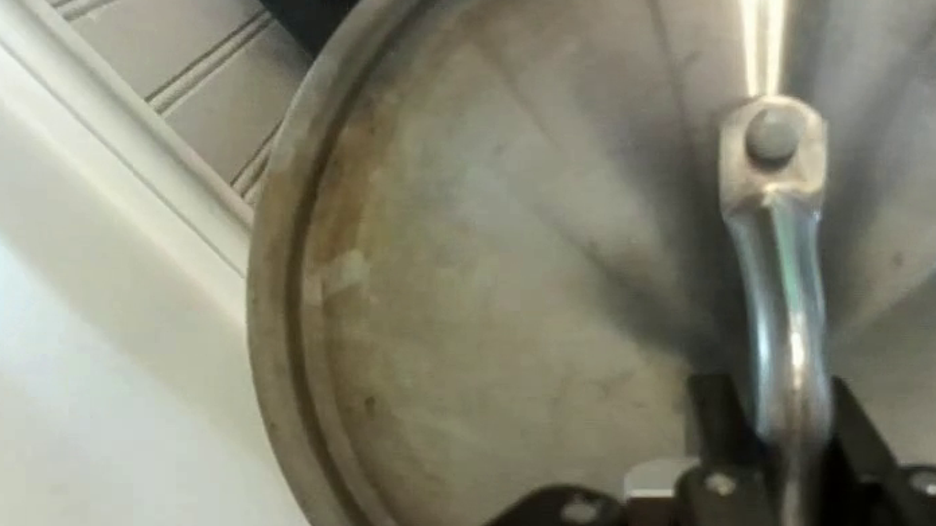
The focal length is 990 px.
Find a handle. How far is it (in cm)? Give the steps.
Position in the image: (780, 268)
Opposite edges: (771, 94), (780, 476)
Size in the image = sqrt((780 - 771)**2 + (476 - 94)**2) = 382 px
Actual size ~ 6.2 cm
Depth = focal length * actual size / size in the image = 990 * 6.2 / 382 = 16.1 cm
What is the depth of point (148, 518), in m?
0.29
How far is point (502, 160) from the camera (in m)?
0.18
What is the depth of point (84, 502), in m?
0.28
